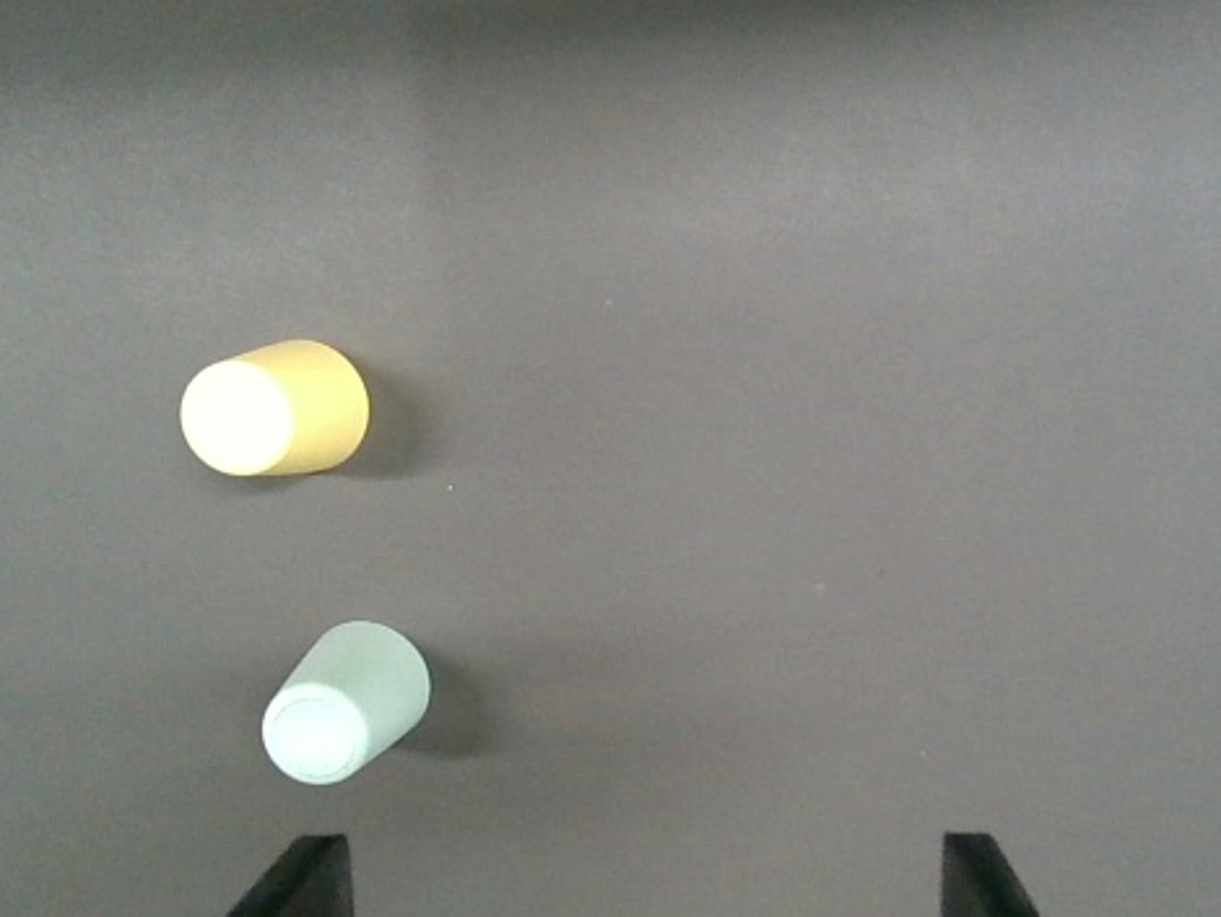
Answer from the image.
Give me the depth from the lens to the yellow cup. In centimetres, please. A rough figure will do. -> The yellow cup sits 49cm from the camera.
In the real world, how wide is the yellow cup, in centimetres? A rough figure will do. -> To grasp the yellow cup, the gripper must open about 10cm.
